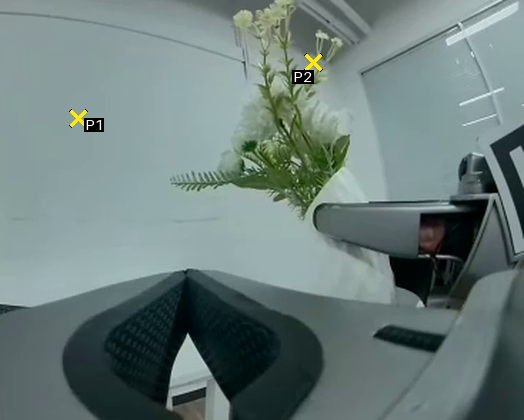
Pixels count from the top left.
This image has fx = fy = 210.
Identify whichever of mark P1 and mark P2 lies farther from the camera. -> mark P2
